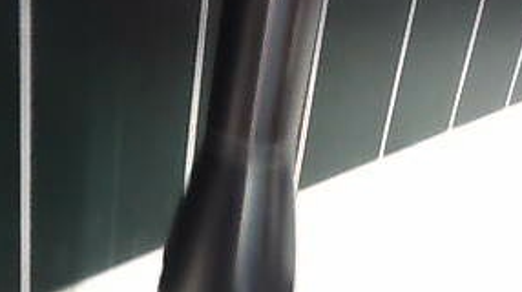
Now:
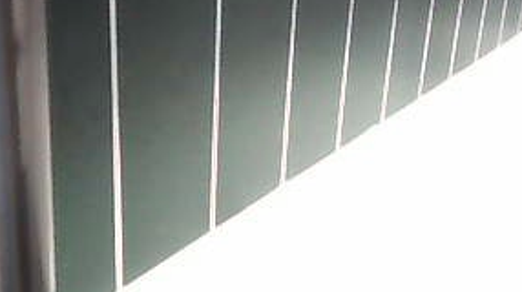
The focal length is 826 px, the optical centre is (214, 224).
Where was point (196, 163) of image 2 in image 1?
[379, 92]
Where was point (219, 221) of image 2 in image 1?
[388, 152]
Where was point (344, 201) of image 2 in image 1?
[503, 161]
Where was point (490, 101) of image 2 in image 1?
out of view
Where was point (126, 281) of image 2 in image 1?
[300, 190]
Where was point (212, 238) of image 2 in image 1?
[379, 168]
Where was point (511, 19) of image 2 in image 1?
out of view
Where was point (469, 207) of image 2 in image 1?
out of view
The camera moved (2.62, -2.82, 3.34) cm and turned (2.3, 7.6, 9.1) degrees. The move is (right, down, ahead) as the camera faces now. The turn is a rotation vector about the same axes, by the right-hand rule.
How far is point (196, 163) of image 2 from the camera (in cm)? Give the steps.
Same point in image 1: (379, 92)
Lens distortion: small
With the camera's turn undone = (379, 92) rotated by (-2.3, -7.6, -9.1) degrees = (247, 112)
Parallax in x = 247 - 196 = 51 px
Pixels from centre = 247 - 214 = 33 px
Depth = (focal length * move right - pixels from centre * move ahead) / parallax = (826 * 2.62 - 33 * 3.34) / 51 = (2164.12 - 110.22) / 51 = 2053.9 / 51 = 40.3 cm
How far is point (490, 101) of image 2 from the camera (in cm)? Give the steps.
Same point in image 1: out of view, so can't triangulate
Estimated depth: about 79.8 cm
